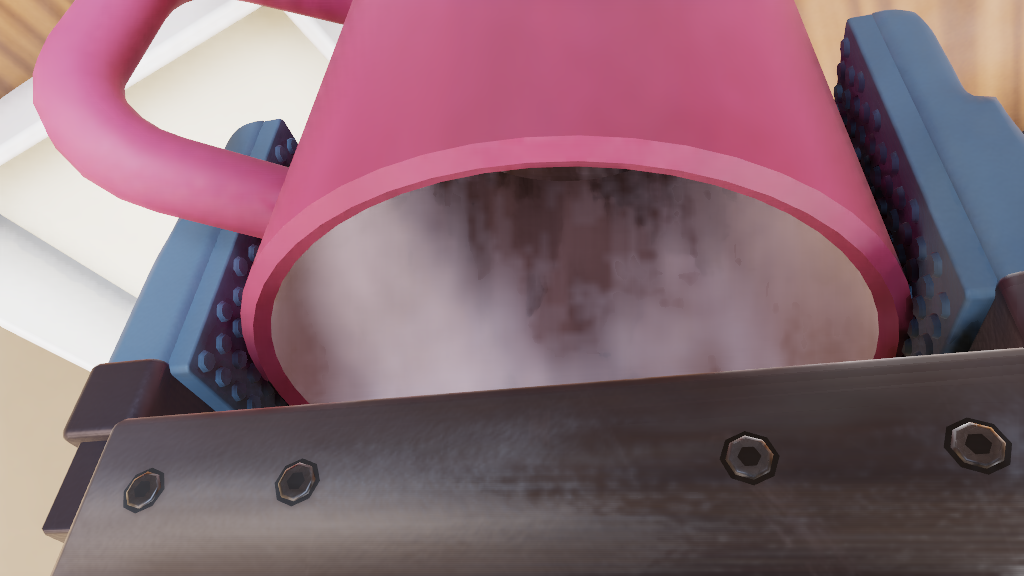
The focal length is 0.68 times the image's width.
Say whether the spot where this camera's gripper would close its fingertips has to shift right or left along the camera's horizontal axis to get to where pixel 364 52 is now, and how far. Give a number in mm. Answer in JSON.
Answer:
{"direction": "left", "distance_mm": 29}

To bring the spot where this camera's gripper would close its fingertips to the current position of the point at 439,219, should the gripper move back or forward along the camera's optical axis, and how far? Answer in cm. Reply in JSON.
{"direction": "forward", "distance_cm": 3.8}

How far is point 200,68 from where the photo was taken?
358 millimetres

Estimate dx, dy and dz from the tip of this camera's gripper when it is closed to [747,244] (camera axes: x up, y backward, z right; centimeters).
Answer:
(-1.5, -1.5, 3.9)

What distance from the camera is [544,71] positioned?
0.246ft

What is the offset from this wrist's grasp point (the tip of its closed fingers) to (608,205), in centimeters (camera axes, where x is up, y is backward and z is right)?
(-0.3, -5.2, 1.6)

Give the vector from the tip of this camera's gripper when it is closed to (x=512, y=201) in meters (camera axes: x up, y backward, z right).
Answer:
(-0.002, -0.053, -0.009)

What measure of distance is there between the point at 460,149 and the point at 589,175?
120 mm

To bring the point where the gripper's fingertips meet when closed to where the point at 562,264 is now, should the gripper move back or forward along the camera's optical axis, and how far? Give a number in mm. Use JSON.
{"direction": "forward", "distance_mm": 43}

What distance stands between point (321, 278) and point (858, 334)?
87 mm

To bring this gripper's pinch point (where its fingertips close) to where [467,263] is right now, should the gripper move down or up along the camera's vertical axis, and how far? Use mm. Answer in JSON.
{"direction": "down", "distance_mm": 18}

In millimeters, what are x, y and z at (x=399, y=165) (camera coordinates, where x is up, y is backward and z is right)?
(13, -72, -12)

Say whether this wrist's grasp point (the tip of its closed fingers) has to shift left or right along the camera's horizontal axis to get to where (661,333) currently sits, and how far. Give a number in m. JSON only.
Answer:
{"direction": "right", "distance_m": 0.024}

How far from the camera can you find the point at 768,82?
0.268ft

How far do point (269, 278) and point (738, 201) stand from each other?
0.337 ft

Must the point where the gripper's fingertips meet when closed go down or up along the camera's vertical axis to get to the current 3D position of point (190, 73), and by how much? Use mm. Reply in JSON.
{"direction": "up", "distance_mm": 86}

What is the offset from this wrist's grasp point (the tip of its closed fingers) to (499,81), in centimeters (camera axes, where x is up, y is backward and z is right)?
(-0.2, 5.4, -1.0)

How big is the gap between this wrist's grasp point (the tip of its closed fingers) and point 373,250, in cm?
4.3

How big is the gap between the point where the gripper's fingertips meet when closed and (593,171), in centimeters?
5.8

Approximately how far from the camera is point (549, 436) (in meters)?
0.067
